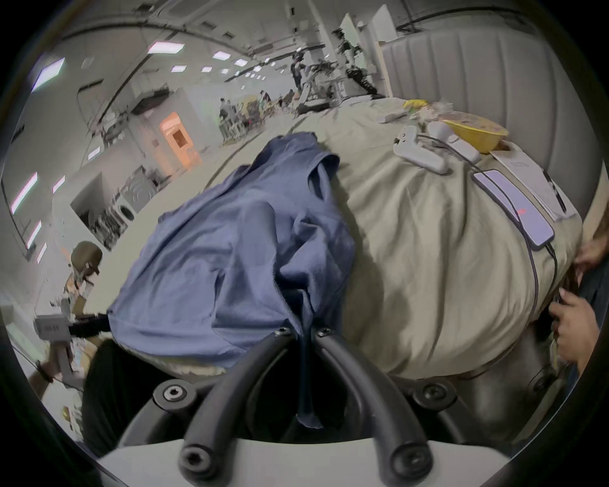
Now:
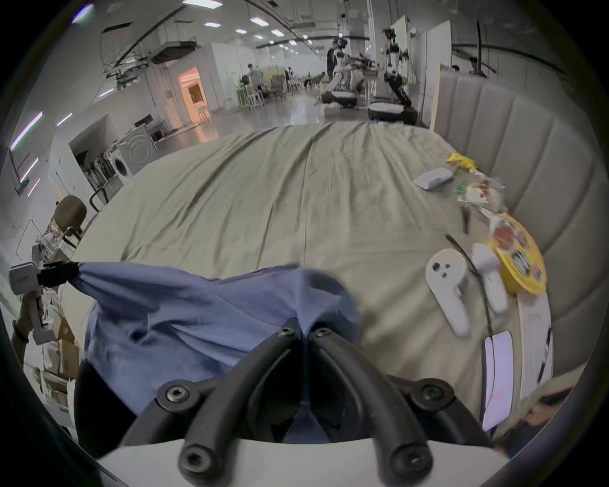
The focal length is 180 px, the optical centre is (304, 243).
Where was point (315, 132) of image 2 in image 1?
[293, 124]
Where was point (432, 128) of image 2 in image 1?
[391, 96]
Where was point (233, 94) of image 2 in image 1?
[215, 130]
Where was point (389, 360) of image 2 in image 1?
[384, 193]
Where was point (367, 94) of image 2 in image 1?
[337, 96]
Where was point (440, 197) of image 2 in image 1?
[397, 123]
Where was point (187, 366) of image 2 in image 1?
[209, 248]
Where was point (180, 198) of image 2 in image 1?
[195, 189]
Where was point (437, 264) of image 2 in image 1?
[397, 140]
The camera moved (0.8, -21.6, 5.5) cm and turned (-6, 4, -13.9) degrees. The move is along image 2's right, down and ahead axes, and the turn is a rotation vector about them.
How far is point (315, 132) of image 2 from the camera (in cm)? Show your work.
Match in image 1: (293, 124)
Lens distortion: too large to triangulate
Depth ≈ 64.2 cm
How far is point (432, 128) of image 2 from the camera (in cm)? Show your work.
Match in image 1: (391, 96)
Lens distortion: too large to triangulate
Depth ≈ 62.7 cm
